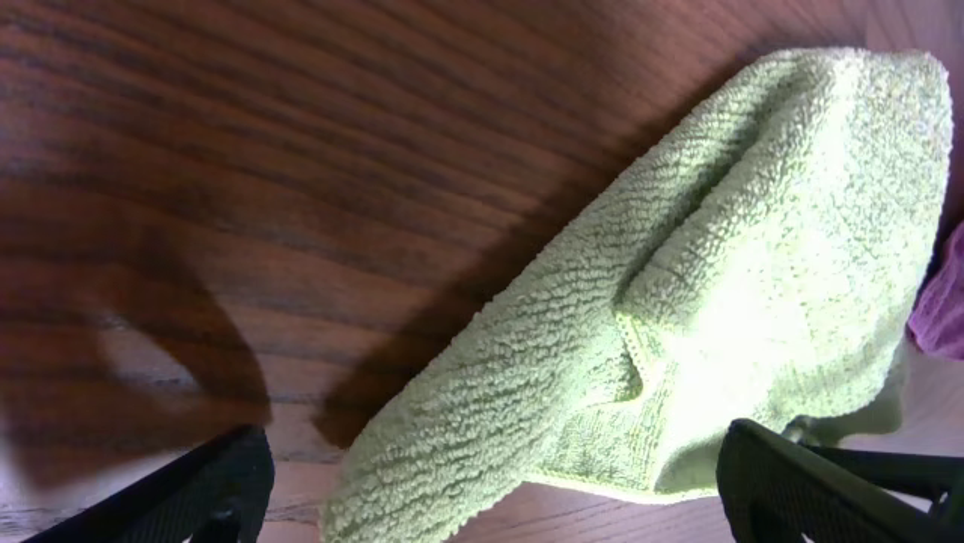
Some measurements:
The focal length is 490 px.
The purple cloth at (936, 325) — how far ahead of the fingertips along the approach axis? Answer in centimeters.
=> 21.5 cm or so.
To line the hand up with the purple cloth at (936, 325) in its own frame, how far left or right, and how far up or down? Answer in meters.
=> It's 0.311 m right and 0.107 m down in the gripper's frame.
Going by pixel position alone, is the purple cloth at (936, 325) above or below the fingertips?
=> The purple cloth at (936, 325) appears above the fingertips in the picture.
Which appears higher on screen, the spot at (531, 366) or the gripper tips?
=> The spot at (531, 366) is higher in the image.
